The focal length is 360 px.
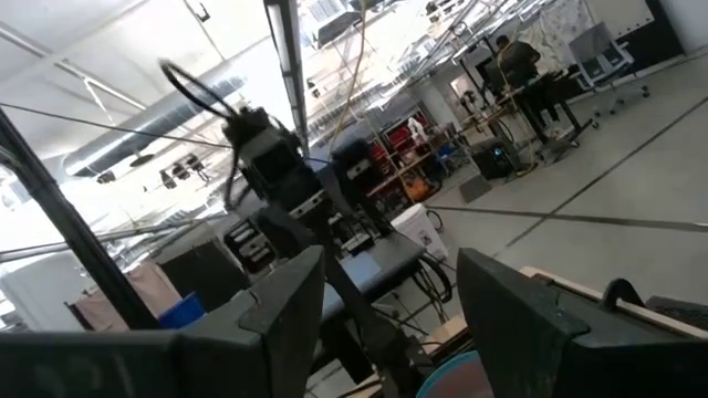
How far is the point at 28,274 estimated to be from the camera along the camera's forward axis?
125.90 inches

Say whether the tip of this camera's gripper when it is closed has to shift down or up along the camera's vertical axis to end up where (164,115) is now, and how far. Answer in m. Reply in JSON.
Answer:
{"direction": "up", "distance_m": 0.822}

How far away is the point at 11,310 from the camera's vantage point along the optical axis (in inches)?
120.25

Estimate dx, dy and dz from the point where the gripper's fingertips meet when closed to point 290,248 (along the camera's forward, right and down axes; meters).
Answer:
(0.281, -0.084, 0.033)

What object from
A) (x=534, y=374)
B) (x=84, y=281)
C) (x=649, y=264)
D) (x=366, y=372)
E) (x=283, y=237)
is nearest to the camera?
(x=534, y=374)

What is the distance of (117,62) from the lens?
2785 millimetres

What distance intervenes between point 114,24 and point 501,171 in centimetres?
483.9

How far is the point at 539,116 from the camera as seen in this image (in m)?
5.053

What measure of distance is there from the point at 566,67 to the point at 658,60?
1.057m

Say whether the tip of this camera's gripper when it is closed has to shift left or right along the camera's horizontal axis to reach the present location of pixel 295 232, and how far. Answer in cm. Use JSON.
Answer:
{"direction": "left", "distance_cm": 7.5}

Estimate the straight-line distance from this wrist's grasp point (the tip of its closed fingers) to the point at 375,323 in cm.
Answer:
68.4

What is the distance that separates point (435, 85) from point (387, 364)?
17.169 feet

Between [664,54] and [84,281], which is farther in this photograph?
[664,54]

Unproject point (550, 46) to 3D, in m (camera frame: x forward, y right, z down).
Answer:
(5.054, 2.754, -2.200)

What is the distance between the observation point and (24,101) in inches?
100.84

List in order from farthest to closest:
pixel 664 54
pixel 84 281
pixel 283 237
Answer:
pixel 664 54, pixel 84 281, pixel 283 237

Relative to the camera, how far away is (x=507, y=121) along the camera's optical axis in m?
5.373

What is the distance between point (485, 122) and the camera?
5.372m

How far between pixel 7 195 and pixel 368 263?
3.428 meters

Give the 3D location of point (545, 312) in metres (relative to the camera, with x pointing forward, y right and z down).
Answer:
(0.067, 0.035, 0.021)

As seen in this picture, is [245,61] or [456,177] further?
[456,177]

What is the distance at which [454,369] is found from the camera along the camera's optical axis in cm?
38.0

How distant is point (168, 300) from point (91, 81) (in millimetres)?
2054

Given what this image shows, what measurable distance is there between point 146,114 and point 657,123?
5239mm

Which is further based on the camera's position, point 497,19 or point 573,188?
point 497,19

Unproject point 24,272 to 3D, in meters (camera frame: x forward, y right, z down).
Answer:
(3.191, -3.005, 0.647)

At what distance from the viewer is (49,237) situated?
3231 mm
